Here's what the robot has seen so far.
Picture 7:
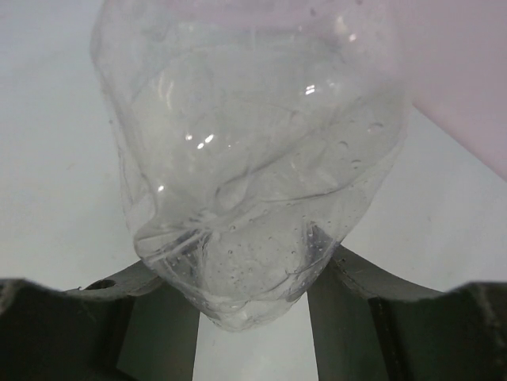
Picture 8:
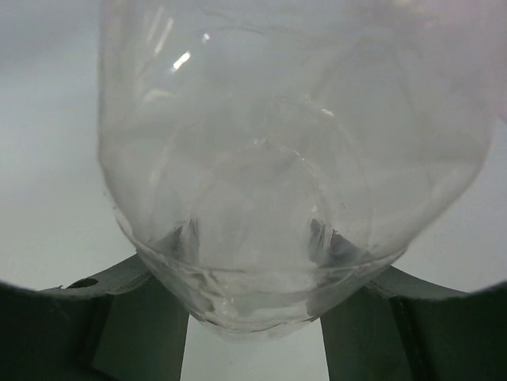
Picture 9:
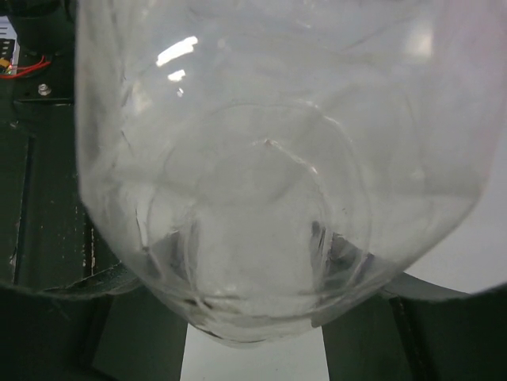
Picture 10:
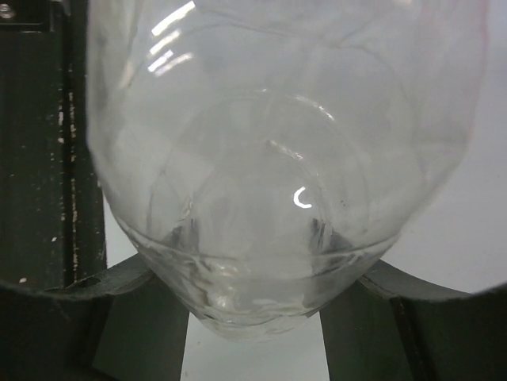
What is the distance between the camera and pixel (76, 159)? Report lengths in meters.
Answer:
0.297 metres
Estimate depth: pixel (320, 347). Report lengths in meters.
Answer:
0.281 metres
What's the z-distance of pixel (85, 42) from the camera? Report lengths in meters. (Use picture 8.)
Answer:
0.420 metres
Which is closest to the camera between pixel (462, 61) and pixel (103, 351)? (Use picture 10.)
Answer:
Pixel (103, 351)
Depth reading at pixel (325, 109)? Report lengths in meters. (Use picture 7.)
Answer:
0.422 metres
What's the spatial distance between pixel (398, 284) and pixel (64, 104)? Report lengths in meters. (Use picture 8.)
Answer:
0.422 metres
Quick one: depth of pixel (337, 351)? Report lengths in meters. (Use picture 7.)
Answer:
0.082 metres
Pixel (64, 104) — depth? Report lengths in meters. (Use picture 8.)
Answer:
0.374 metres
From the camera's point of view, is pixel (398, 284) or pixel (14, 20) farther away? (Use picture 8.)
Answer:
Pixel (14, 20)
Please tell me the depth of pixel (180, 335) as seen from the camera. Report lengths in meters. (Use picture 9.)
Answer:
0.111 metres
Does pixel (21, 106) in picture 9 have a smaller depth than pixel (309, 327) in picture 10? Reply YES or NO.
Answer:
NO
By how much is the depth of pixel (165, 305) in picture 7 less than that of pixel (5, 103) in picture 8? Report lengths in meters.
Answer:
0.282 metres
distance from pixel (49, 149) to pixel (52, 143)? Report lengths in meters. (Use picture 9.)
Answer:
0.009 metres
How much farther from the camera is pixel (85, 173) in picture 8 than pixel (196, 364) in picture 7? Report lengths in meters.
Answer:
0.046 metres
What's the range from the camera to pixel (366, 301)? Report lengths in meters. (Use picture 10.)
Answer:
0.075 metres
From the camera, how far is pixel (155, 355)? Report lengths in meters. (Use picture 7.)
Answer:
0.073 metres
